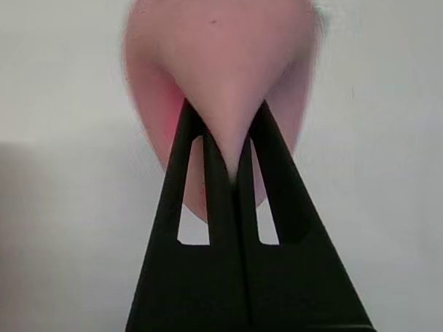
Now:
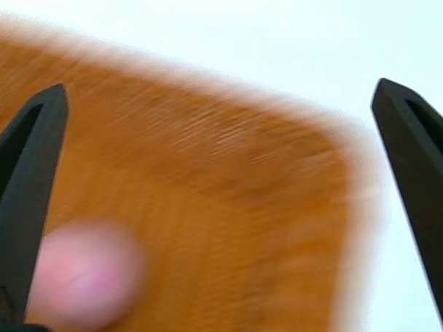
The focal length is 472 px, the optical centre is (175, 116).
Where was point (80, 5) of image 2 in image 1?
out of view
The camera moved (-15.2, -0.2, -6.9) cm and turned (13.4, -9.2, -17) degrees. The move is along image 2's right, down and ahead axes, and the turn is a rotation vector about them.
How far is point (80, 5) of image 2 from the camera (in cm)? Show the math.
Same point in image 1: out of view, so can't triangulate
Depth: about 42.9 cm
